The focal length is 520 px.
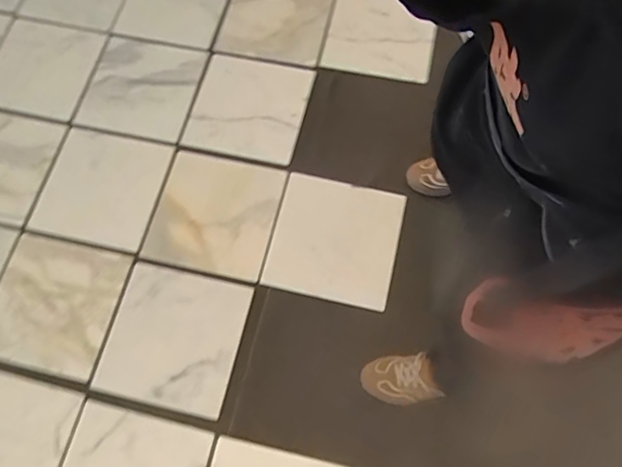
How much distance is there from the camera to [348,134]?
148.6 centimetres

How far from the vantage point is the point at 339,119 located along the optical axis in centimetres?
150.0

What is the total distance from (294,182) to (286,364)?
1.590 feet

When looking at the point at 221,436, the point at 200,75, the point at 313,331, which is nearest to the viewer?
the point at 221,436

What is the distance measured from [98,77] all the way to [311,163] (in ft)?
2.68

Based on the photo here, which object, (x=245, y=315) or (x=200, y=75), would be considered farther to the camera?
(x=200, y=75)

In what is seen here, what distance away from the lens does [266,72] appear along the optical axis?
5.184 ft

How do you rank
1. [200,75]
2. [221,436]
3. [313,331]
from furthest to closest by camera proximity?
1. [200,75]
2. [313,331]
3. [221,436]

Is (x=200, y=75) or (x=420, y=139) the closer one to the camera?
(x=420, y=139)

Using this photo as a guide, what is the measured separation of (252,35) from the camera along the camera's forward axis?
64.37 inches

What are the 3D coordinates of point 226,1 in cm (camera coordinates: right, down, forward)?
(-27.6, -76.2, 172.2)

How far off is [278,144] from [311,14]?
0.46 metres

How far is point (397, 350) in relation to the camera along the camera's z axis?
130.5 cm

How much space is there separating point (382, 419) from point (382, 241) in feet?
1.45

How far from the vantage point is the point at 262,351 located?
1.29 m

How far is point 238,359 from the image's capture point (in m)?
1.28

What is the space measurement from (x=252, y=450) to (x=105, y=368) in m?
0.41

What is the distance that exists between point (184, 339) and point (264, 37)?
3.082 ft

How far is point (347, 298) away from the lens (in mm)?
1334

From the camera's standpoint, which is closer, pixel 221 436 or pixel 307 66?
pixel 221 436

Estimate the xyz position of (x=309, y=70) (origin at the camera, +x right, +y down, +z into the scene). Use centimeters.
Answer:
(-0.5, -48.6, 156.2)

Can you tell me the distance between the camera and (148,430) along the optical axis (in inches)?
47.96

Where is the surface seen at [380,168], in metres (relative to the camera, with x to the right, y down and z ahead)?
(0.191, -0.178, 1.441)
